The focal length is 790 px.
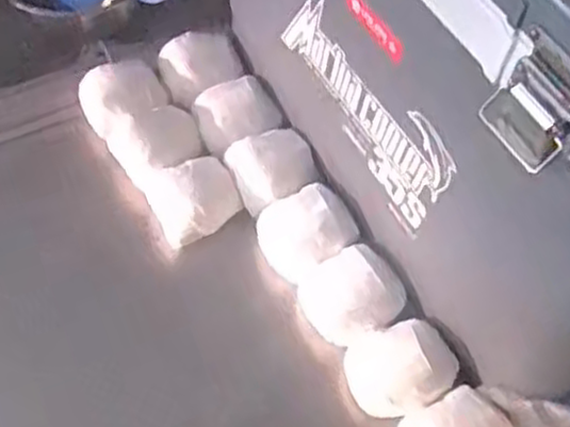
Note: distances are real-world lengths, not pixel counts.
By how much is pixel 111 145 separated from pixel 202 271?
0.147m

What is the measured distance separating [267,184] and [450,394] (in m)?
0.232

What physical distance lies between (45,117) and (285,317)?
0.320m

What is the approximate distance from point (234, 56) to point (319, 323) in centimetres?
27.6

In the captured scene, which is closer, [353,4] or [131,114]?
[353,4]

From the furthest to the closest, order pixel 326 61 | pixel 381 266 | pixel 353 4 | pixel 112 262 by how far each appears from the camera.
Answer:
pixel 112 262, pixel 381 266, pixel 326 61, pixel 353 4

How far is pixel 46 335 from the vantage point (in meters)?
0.714

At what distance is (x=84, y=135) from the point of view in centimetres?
77.4

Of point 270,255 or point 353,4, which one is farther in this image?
point 270,255

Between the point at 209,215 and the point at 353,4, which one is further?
the point at 209,215

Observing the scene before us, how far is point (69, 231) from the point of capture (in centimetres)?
76.0

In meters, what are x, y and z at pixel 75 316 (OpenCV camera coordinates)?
(-0.194, 0.096, 0.721)

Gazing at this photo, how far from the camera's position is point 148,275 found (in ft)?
2.432

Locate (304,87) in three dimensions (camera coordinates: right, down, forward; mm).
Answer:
(18, -117, 737)

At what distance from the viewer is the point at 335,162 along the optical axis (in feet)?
2.513

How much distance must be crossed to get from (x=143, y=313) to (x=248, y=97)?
225 mm

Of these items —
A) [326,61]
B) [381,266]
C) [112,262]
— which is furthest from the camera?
[112,262]

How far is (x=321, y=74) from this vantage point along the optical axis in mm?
625

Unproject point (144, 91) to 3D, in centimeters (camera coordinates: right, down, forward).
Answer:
(-13.4, -11.7, 74.5)

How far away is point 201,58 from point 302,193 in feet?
0.571

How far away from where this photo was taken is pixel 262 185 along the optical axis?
70.9 cm

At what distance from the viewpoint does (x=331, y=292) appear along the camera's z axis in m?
0.685

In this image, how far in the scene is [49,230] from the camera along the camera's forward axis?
75.9 cm
